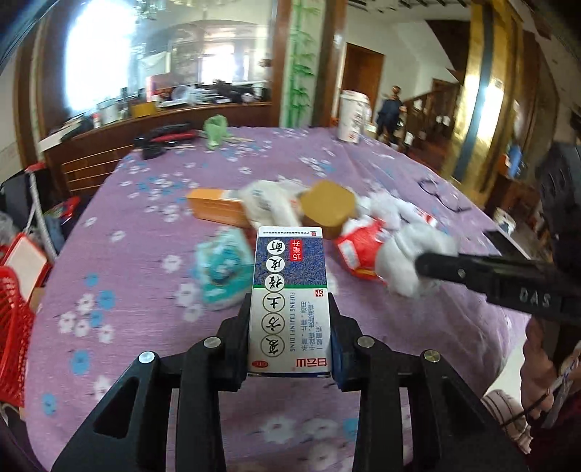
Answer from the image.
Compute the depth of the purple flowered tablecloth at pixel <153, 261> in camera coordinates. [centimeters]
Roughly 22.0 centimeters from the viewpoint.
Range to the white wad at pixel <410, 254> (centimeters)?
About 14.6 centimeters from the camera.
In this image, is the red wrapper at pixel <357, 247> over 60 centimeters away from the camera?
No
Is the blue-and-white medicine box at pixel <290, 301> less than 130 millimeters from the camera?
Yes
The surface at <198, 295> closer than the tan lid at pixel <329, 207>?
Yes
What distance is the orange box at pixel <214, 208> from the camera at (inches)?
10.4 inches or so.
